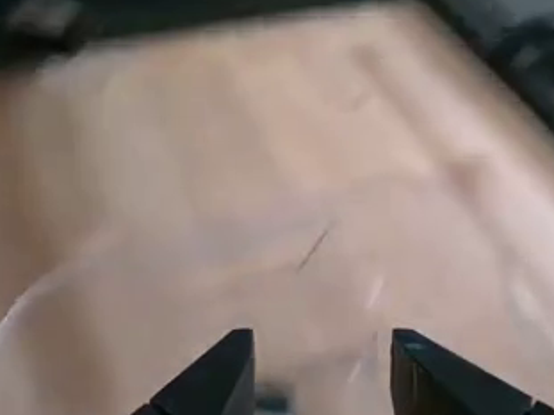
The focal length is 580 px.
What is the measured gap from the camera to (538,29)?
0.441 m

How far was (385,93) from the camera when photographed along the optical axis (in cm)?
43.6

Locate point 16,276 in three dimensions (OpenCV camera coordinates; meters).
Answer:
(-0.136, 0.037, 0.299)

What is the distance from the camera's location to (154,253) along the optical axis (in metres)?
0.316

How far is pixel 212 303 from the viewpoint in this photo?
0.976 feet

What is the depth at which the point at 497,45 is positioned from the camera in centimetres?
44.3

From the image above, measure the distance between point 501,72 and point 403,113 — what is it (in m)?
0.089

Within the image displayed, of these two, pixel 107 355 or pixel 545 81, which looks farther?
pixel 545 81

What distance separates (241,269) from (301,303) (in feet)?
0.126

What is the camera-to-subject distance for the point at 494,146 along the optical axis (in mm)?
404

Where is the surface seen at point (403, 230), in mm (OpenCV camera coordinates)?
(75, 14, 343)

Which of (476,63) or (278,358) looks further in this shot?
(476,63)

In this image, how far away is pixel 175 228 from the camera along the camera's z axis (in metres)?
0.330

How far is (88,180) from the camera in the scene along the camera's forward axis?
0.350 m

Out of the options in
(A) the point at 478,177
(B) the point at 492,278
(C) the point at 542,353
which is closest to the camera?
(C) the point at 542,353

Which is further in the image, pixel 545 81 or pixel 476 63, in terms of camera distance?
pixel 476 63

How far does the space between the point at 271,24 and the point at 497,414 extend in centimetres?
45.7

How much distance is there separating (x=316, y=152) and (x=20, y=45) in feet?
0.622

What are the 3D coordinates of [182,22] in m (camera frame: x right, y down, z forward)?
(-0.075, -0.145, 0.468)

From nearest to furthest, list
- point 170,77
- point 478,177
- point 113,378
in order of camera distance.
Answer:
point 113,378, point 478,177, point 170,77

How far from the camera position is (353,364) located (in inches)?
10.99

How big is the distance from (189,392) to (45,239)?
0.877ft

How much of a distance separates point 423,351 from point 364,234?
0.248m
